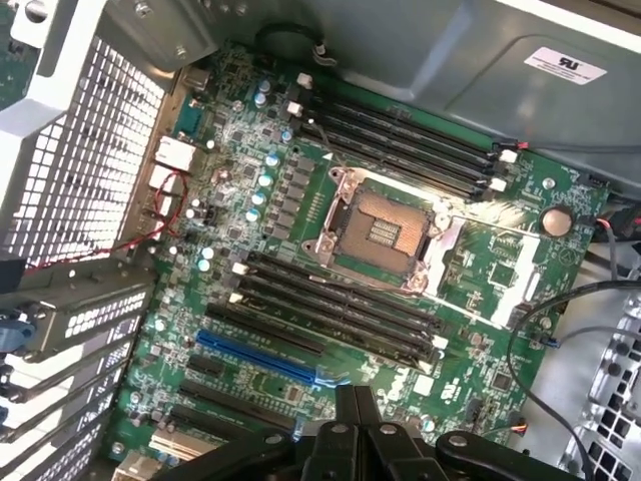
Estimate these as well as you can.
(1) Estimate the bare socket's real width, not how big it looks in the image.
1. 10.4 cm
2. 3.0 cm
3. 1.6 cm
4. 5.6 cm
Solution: 4
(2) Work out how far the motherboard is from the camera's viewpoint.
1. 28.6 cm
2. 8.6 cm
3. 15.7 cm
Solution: 1
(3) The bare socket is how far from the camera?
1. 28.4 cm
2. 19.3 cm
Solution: 1
